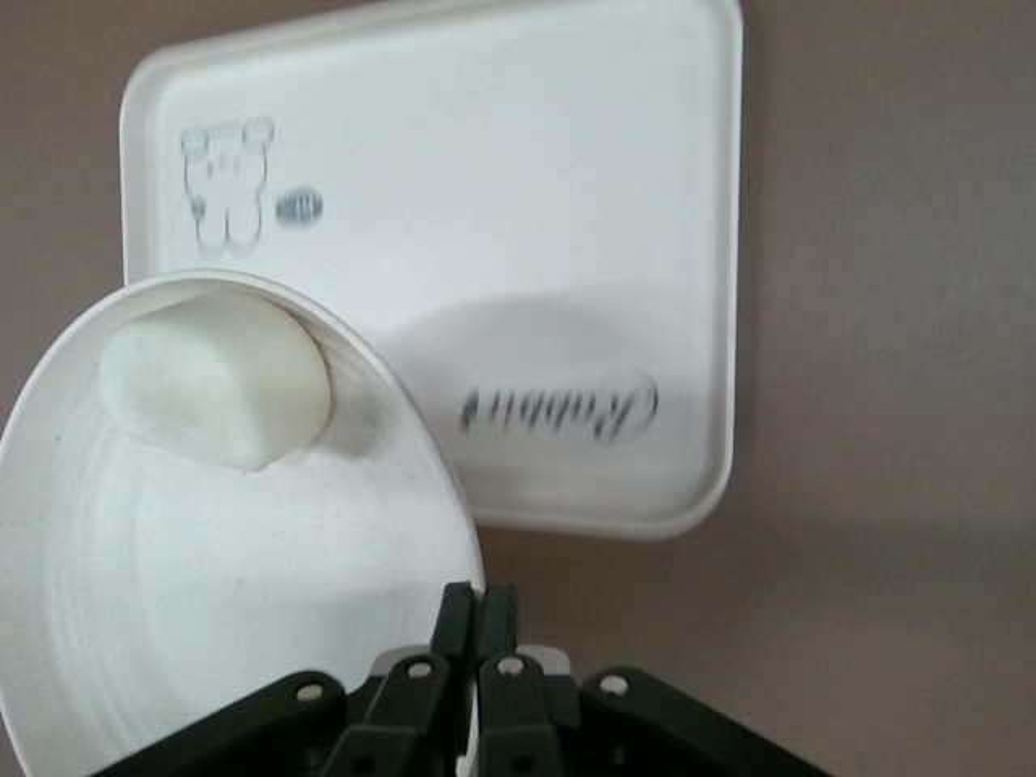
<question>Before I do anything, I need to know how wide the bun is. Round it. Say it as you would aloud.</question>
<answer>Six centimetres</answer>
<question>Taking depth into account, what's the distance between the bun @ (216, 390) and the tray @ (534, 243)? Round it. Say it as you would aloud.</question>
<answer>Fifteen centimetres</answer>
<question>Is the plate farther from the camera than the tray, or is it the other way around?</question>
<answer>The tray</answer>
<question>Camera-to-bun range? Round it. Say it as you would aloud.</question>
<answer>Sixteen centimetres</answer>
